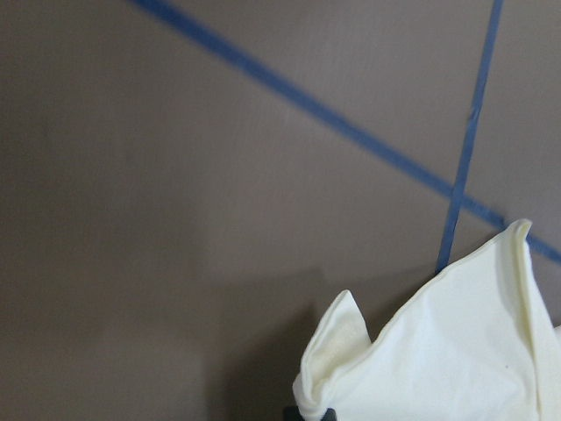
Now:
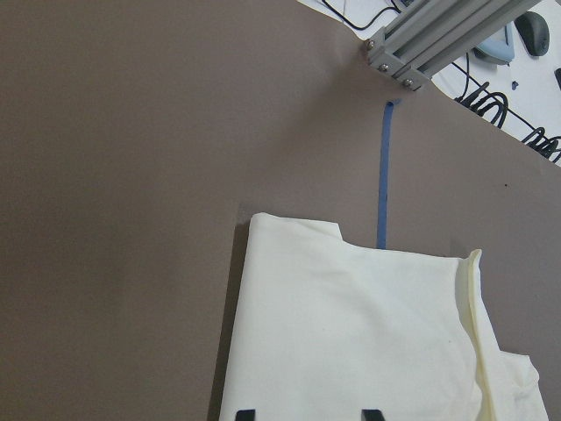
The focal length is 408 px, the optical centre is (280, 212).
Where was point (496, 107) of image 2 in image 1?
out of view
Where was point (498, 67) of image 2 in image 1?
out of view
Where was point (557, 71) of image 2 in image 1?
out of view
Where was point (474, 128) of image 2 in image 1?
out of view
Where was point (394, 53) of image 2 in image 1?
out of view
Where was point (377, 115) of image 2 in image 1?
out of view
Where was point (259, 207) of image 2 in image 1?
out of view
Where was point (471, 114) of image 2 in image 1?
out of view
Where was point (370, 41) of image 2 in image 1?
out of view
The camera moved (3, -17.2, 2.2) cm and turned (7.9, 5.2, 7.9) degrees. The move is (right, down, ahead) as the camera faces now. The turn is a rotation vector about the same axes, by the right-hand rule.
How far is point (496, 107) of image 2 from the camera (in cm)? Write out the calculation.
Match in image 1: out of view, so can't triangulate
Depth by eye ≈ 59.4 cm
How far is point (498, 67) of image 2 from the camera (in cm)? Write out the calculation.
Match in image 1: out of view, so can't triangulate
Depth by eye ≈ 78.2 cm
